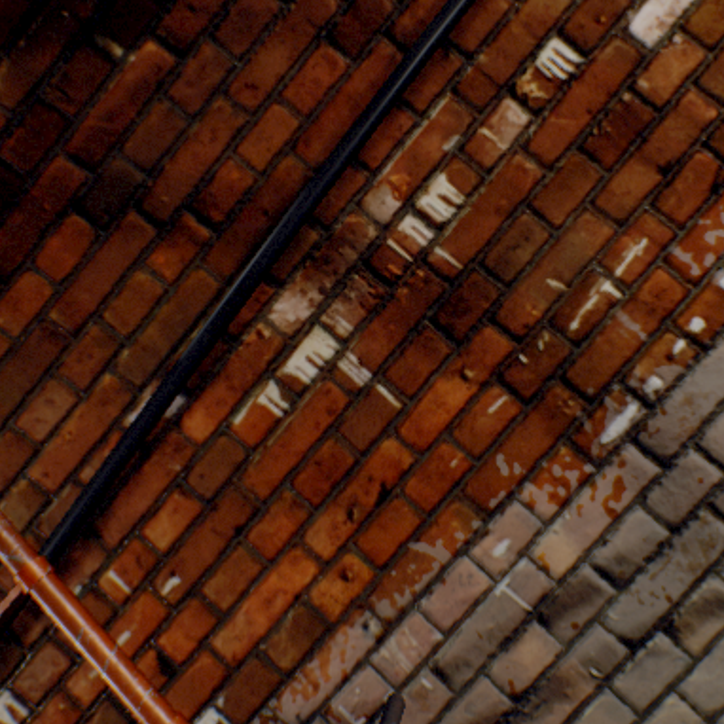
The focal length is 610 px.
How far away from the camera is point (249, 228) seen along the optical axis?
51.5 inches

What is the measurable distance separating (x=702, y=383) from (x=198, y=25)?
126cm

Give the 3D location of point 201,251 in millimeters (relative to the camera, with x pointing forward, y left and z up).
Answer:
(1328, 346, 248)

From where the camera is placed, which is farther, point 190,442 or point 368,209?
point 190,442

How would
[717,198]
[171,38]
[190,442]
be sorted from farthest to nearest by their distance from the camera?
[190,442] → [171,38] → [717,198]

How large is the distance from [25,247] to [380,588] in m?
1.06

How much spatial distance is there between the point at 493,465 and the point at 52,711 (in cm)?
115

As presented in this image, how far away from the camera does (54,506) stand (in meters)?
1.48

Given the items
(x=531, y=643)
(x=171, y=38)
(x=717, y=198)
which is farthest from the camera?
(x=531, y=643)

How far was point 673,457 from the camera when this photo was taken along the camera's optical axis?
1.20 m

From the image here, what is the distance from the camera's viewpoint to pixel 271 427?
54.0 inches

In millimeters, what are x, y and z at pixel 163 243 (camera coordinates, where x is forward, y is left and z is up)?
(1331, 429, 265)

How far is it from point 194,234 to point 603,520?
1041 millimetres

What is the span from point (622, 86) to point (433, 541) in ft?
3.35

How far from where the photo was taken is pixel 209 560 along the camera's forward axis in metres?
1.44

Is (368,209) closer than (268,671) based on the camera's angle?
Yes

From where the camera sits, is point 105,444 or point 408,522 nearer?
point 408,522

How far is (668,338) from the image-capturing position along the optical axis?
118cm

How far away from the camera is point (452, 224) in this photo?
124 cm

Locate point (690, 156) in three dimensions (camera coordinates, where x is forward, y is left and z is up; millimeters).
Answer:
(1130, -662, 413)

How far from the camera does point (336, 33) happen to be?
1.20 m

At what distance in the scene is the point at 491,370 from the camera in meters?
1.26

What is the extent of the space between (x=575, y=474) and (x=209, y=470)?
2.57ft
